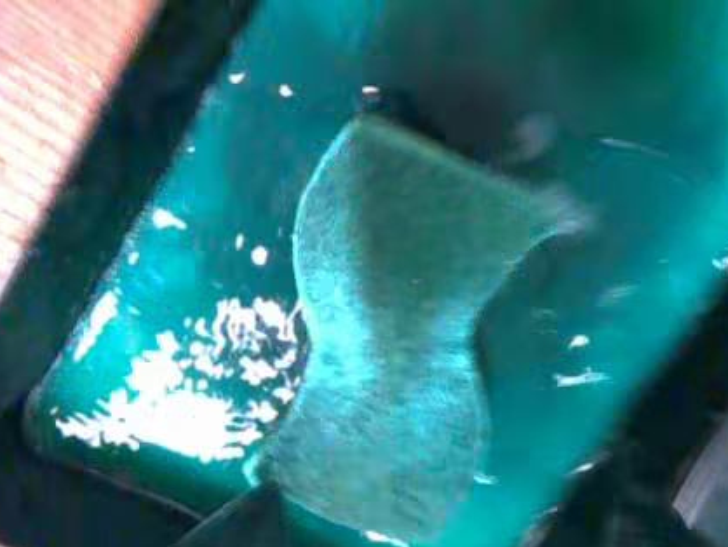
- how far is the hand from the sponge @ <420, 229> at the finger tips
A. 9 cm
B. 5 cm
- A
